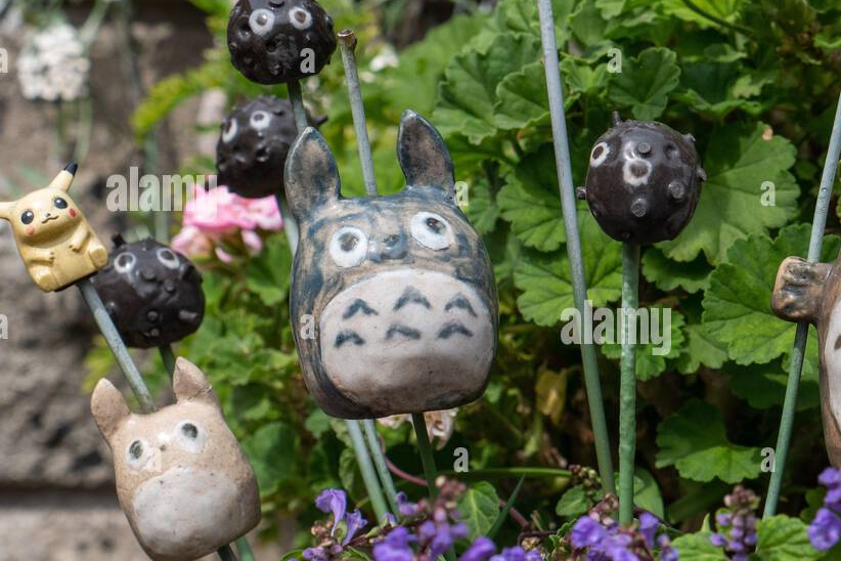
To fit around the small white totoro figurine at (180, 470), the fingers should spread 4.9 cm.
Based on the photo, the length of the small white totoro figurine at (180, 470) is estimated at 7.6 cm.
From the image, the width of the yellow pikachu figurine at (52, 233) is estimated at 3.8 cm.
